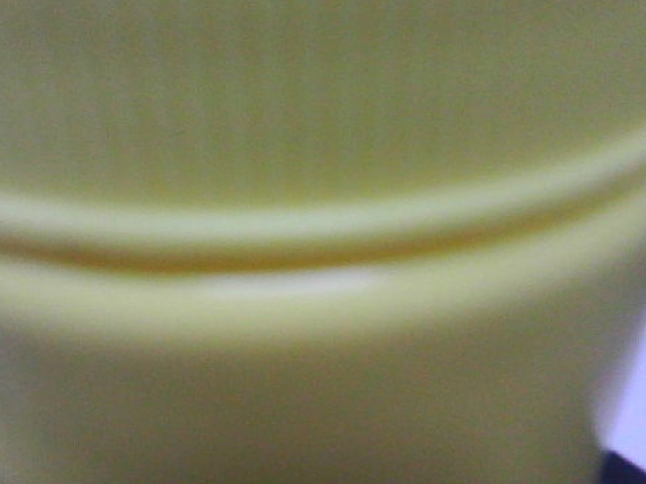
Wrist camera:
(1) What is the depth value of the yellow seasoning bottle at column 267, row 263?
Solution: The yellow seasoning bottle at column 267, row 263 sits about 14.6cm away.
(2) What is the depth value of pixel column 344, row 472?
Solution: Pixel column 344, row 472 sits about 11.0cm away.
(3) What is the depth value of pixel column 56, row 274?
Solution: Pixel column 56, row 274 sits about 14.2cm away.
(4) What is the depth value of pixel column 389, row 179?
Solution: Pixel column 389, row 179 sits about 15.9cm away.
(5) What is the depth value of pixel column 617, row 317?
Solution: Pixel column 617, row 317 sits about 24.0cm away.
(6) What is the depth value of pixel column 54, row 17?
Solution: Pixel column 54, row 17 sits about 12.9cm away.
